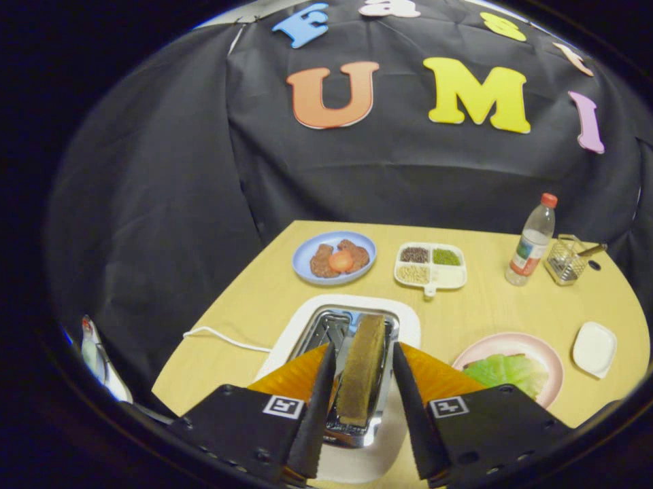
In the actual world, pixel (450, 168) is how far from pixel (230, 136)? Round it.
~85 cm
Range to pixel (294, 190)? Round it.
~82 cm
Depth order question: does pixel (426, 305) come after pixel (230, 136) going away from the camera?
Nope
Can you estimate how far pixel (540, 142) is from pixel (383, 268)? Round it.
~75 cm
